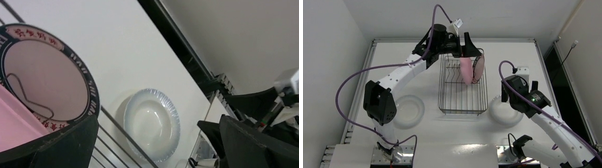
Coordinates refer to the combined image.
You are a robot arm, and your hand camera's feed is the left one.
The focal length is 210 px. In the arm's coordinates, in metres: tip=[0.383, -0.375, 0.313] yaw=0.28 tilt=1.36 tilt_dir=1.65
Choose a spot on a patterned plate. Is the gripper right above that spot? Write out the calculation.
Patterned plate: pixel (42, 75)
Where the gripper would land: (44, 156)
Offset right in the picture ≈ -0.050 m
Offset up in the picture ≈ 0.099 m
Picture right, in the arm's axes = (cos(yaw), sin(yaw)) = (cos(0.28), sin(0.28)) = (0.961, 0.276)
Picture up, in the arm's axes = (-sin(yaw), cos(yaw)) = (-0.276, 0.961)
Move = offset right × picture right + offset up × picture up = -0.050 × (0.961, 0.276) + 0.099 × (-0.276, 0.961) = (-0.075, 0.081) m
New position = tip + move = (0.383, -0.375) + (-0.075, 0.081) = (0.308, -0.294) m
Length of the move = √((-0.075)² + 0.081²) = 0.110 m
Lined up (within 0.02 m)? 0.110 ≥ 0.02, so no
